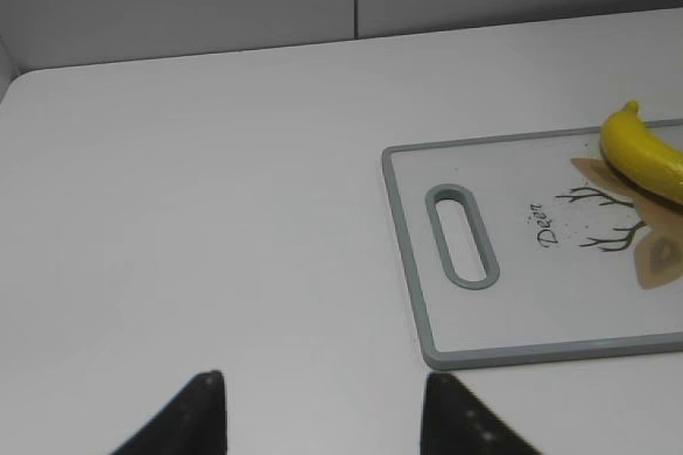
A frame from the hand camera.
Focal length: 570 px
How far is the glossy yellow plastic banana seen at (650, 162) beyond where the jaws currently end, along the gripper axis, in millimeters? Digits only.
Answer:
340
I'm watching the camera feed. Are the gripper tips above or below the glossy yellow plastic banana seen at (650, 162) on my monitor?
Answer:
below
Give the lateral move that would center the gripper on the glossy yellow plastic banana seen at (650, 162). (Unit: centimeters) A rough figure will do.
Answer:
25 to the right
